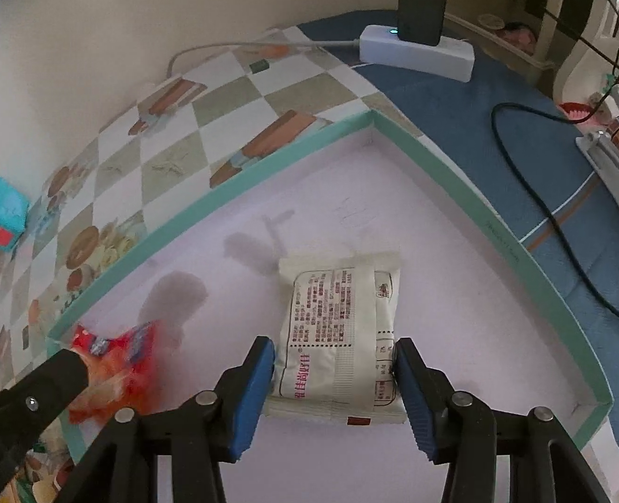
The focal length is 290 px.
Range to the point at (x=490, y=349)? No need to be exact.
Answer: 12 centimetres
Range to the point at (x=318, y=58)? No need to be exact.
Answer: 26 centimetres
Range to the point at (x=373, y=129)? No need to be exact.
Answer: 18 centimetres
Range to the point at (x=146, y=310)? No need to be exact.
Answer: 17 centimetres
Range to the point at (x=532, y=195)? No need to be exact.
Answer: 16 centimetres
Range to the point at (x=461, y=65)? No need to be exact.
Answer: 21 centimetres
